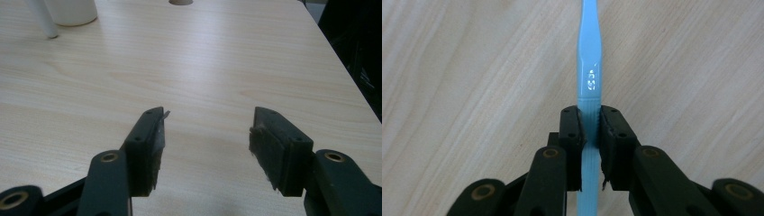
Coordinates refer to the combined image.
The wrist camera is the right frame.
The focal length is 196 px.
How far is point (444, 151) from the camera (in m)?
0.14
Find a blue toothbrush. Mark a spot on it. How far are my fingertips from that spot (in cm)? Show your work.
Where the fingertips would meet: at (589, 120), depth: about 11.4 cm
Blue toothbrush: at (587, 68), depth: about 9.3 cm
Ahead = object depth - fingertip depth = 9.3 - 11.4 = -2.1 cm
Right of the fingertips: about -0.3 cm
Down from the fingertips: about -2.7 cm
Total distance = sqrt(ahead^2 + right^2 + down^2) = sqrt((-2.1)^2 + (-0.3)^2 + (-2.7)^2) = 3.4 cm
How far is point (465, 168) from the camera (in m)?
0.14
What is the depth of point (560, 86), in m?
0.13
